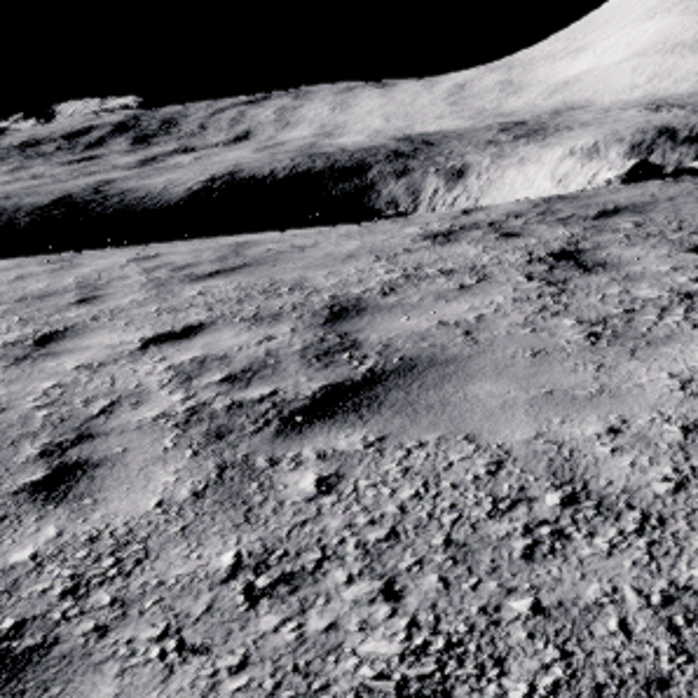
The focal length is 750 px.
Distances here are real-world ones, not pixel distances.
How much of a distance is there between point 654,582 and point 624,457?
80cm

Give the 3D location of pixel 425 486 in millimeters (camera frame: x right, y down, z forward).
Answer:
(264, 501, 2671)

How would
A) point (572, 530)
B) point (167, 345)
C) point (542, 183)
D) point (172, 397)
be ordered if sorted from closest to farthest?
point (572, 530), point (172, 397), point (167, 345), point (542, 183)

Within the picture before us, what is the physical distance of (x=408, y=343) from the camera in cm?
446

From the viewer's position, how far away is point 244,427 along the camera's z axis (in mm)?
3356

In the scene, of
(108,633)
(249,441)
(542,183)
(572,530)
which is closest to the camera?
(108,633)

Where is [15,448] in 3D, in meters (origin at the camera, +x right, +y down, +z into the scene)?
(-1.56, 0.46, 3.32)

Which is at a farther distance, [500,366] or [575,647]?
[500,366]

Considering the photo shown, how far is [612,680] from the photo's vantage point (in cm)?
167

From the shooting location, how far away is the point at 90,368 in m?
4.53

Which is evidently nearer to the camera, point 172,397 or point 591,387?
point 591,387

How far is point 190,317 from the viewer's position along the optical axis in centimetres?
566

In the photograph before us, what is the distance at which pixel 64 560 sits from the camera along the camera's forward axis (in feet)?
7.57

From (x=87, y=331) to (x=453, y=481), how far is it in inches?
147

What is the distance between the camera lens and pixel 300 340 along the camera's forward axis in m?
4.72

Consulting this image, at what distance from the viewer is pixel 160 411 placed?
3664 millimetres

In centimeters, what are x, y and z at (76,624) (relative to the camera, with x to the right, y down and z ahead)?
(-78, 78, 196)

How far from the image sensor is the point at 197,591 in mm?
2094

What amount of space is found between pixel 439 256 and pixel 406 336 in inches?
103

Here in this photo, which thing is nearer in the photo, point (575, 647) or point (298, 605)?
point (575, 647)

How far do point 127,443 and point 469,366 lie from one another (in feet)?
5.77

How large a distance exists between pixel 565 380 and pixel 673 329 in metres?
0.99

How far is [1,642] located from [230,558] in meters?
0.72
